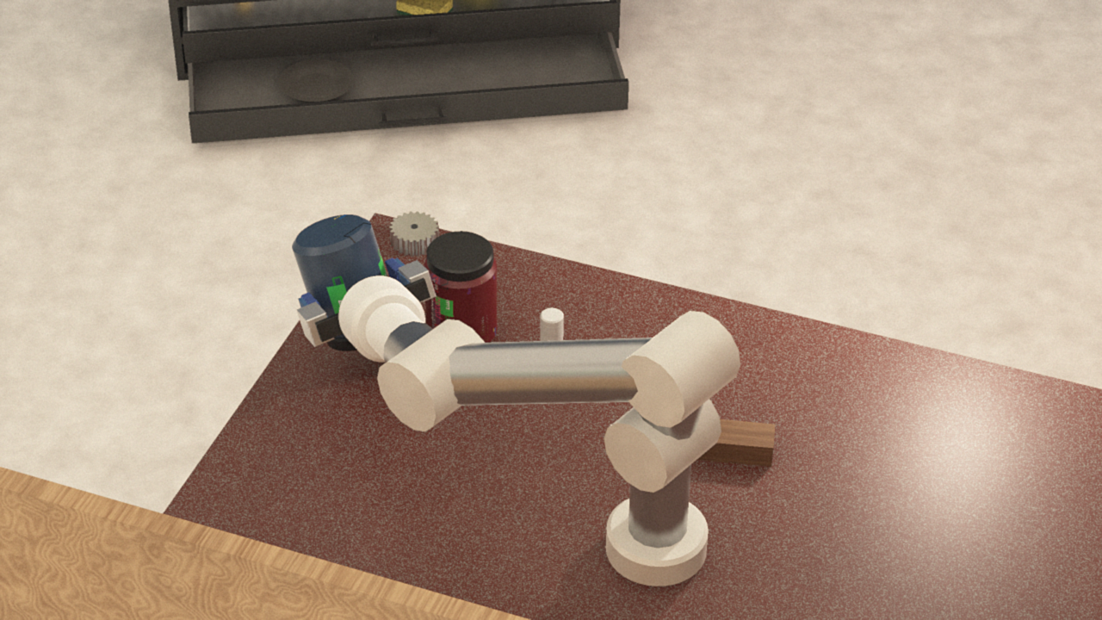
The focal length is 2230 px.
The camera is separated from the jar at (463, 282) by 2.31 m.
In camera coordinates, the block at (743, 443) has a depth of 2.23 m.
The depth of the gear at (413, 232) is 2.49 m.
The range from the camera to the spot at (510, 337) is 2.39 m.
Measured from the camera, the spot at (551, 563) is 2.14 m away.
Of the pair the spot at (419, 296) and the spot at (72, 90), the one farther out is the spot at (72, 90).
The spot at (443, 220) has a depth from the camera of 3.99 m.
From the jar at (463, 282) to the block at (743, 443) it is 0.33 m.
